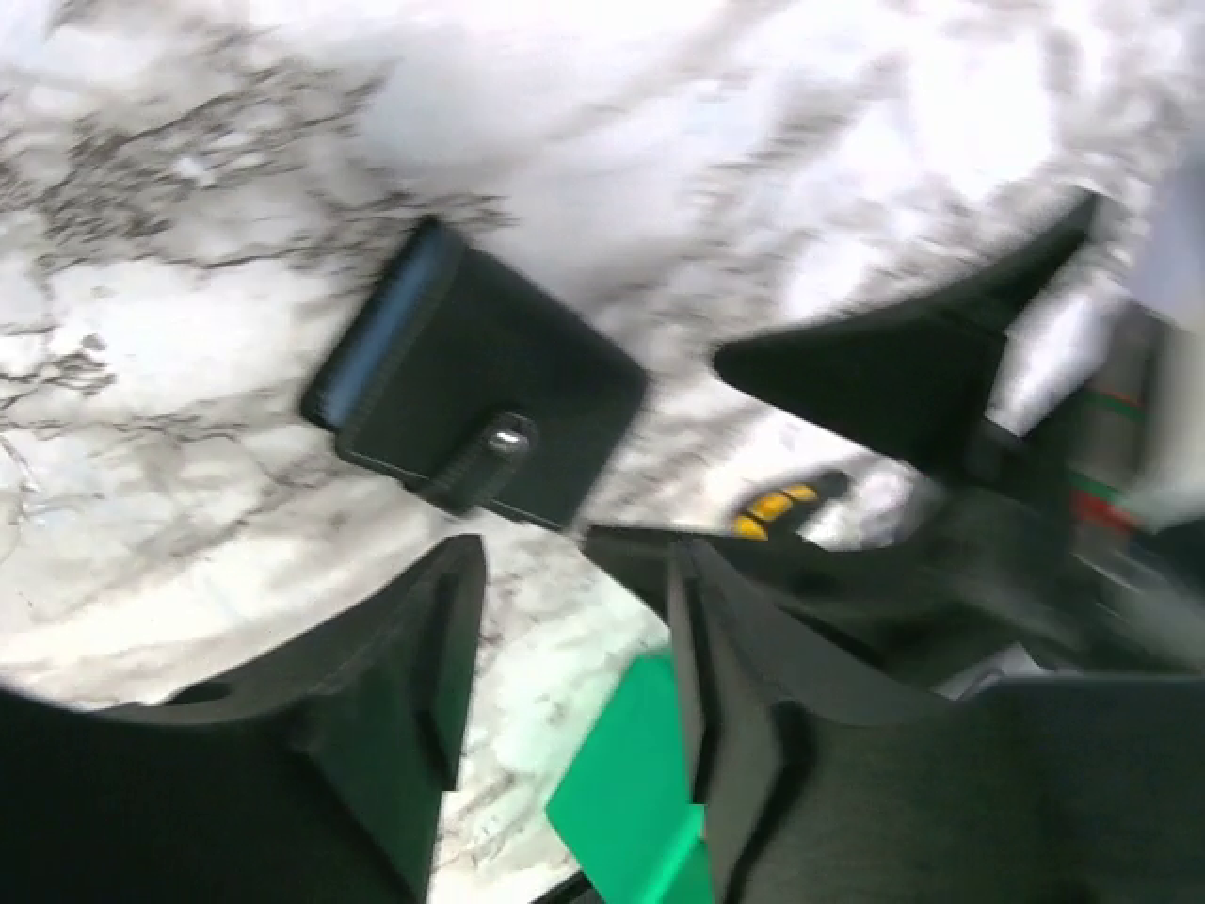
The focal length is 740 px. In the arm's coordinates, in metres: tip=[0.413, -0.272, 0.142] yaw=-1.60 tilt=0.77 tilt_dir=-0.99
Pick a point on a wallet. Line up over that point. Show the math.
Wallet: pixel (465, 387)
Going straight down, the gripper lands at: (382, 411)
Error right in the picture ≈ 0.028 m
Error up in the picture ≈ 0.001 m
Picture right, in the arm's axes = (cos(yaw), sin(yaw)) = (cos(-1.60), sin(-1.60)) = (-0.029, -1.000)
Picture up, in the arm's axes = (-sin(yaw), cos(yaw)) = (1.000, -0.029)
Move = error right × picture right + error up × picture up = 0.028 × (-0.029, -1.000) + 0.001 × (1.000, -0.029) = (0.000, -0.028) m
New position = tip + move = (0.413, -0.272) + (0.000, -0.028) = (0.413, -0.300) m
Distance to move = √(0.000² + (-0.028)²) = 0.028 m
Lined up before the move (within 0.02 m)? 0.028 ≥ 0.02, so no
